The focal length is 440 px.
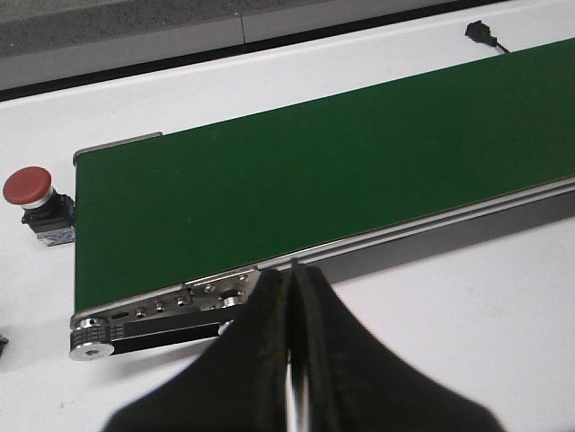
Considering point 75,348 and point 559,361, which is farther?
point 559,361

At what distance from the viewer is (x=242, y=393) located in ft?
0.21

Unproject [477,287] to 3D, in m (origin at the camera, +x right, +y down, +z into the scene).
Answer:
(0.157, 0.076, 0.369)

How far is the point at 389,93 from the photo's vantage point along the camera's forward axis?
412 mm

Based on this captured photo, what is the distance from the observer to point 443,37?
1.849 ft

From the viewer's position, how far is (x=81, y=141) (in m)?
0.49

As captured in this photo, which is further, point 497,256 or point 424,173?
point 497,256

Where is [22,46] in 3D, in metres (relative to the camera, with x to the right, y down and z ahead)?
(-0.297, -0.167, 0.495)

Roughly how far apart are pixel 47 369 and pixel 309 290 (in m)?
0.34

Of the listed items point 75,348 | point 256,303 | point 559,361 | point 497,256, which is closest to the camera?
point 256,303

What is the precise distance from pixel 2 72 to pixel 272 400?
585 mm

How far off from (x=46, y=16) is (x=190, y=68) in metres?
0.16

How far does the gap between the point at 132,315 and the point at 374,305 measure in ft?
0.62

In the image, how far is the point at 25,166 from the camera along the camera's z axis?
0.48 metres

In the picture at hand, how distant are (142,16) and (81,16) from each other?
0.06 metres

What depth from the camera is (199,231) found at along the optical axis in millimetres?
337

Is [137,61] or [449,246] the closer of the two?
[449,246]

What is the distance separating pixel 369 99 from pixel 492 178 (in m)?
0.13

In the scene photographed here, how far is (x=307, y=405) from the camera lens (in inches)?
3.38

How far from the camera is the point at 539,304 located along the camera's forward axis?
357 millimetres

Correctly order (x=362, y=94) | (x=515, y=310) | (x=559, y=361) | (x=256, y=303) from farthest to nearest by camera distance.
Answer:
(x=362, y=94) > (x=515, y=310) > (x=559, y=361) > (x=256, y=303)

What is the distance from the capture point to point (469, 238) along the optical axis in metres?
0.39

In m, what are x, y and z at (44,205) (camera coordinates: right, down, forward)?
(-0.205, 0.008, 0.374)
